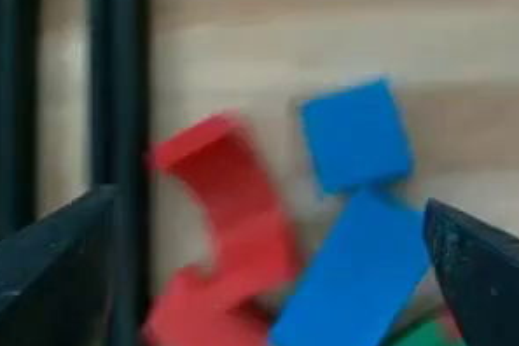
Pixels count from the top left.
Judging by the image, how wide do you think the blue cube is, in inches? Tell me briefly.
Best guess: 1.2 in.
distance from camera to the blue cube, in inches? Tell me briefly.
Depth: 7.4 in.
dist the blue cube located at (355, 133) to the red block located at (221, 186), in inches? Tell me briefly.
About 2.1 in, straight-line.
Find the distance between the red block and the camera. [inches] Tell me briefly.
Looks like 8.1 in.
